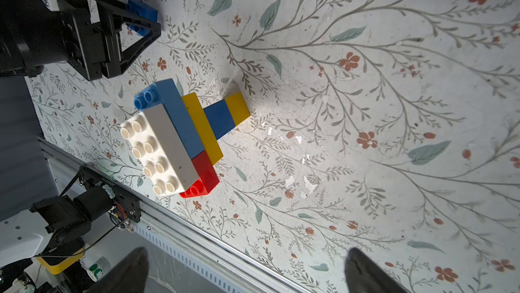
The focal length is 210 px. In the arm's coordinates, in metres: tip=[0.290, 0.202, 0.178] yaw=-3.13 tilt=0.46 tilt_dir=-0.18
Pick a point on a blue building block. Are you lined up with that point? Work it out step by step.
Blue building block: pixel (181, 130)
Going straight down, the gripper lands at: (316, 132)
Error right in the picture ≈ -0.092 m
Error up in the picture ≈ 0.023 m
Picture right, in the arm's axes = (cos(yaw), sin(yaw)) = (cos(-3.13), sin(-3.13)) = (-1.000, -0.012)
Picture up, in the arm's axes = (-sin(yaw), cos(yaw)) = (0.012, -1.000)
Move = error right × picture right + error up × picture up = -0.092 × (-1.000, -0.012) + 0.023 × (0.012, -1.000) = (0.092, -0.022) m
Goal = tip + move = (0.290, 0.202) + (0.092, -0.022) = (0.382, 0.180) m
Distance to move = √(0.092² + (-0.022)²) = 0.095 m
Lined up (within 0.02 m)? 0.095 ≥ 0.02, so no
